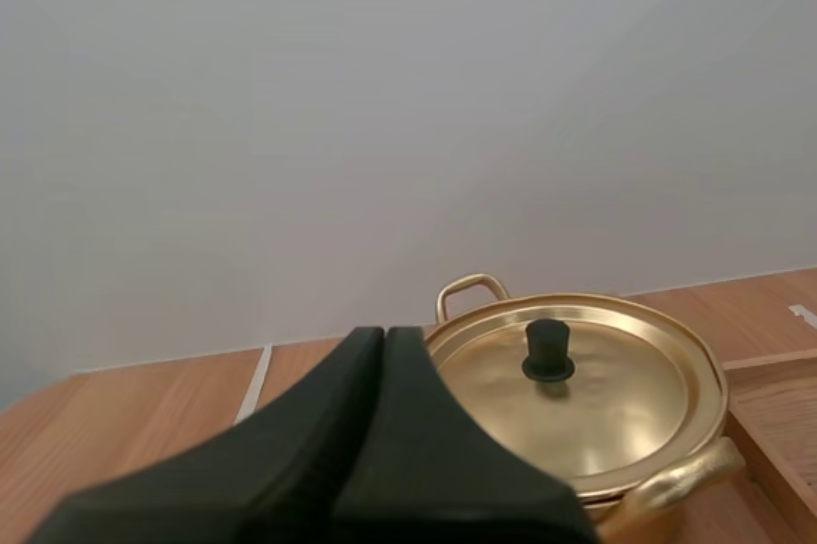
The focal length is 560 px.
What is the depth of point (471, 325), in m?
0.353
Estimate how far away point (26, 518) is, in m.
0.343
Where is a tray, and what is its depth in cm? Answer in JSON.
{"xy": [811, 422], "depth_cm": 32.5}
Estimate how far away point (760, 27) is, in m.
0.443
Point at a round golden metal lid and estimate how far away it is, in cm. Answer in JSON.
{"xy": [642, 401], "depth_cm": 26.7}
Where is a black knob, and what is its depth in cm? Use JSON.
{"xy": [546, 363], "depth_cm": 28.4}
